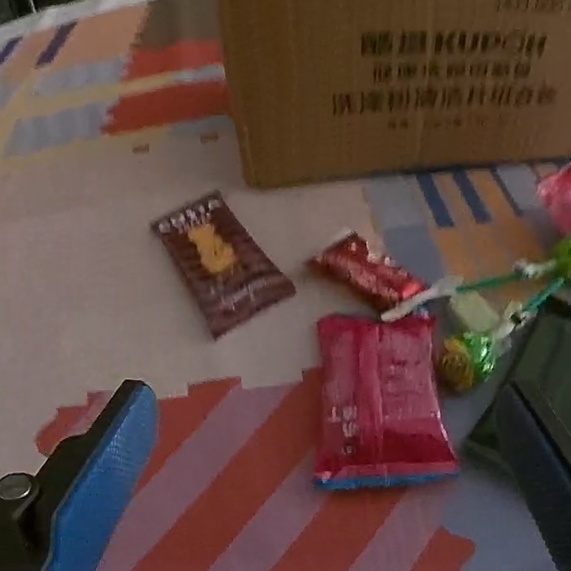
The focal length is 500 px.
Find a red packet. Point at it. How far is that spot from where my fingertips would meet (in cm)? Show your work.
Where the fingertips would meet: at (325, 382), depth ≈ 13.1 cm
Red packet: at (382, 412), depth ≈ 18.9 cm
Ahead = object depth - fingertip depth = 18.9 - 13.1 = 5.8 cm
Right of the fingertips ≈ 2.2 cm
Down from the fingertips ≈ 2.8 cm
Straight-line distance = sqrt(ahead^2 + right^2 + down^2) = sqrt(5.8^2 + 2.2^2 + 2.8^2) = 6.8 cm
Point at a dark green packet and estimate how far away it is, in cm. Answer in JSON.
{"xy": [556, 375], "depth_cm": 20.0}
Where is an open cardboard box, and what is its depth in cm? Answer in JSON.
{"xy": [426, 42], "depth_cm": 23.3}
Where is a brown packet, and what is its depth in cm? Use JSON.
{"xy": [223, 263], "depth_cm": 25.1}
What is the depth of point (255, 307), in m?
0.239
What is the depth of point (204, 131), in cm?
34.6
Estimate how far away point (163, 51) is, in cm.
44.8
